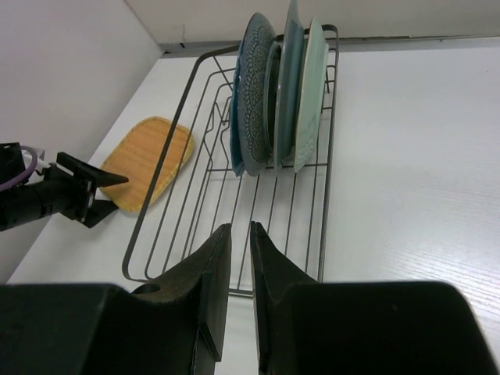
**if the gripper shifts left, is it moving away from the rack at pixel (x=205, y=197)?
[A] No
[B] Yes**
[A]

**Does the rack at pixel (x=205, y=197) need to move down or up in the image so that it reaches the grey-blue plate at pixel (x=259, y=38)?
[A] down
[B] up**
[B]

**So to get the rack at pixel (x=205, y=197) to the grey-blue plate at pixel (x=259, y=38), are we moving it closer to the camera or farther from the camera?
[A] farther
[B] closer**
[B]

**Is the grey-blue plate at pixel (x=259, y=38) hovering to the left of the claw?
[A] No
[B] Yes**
[A]

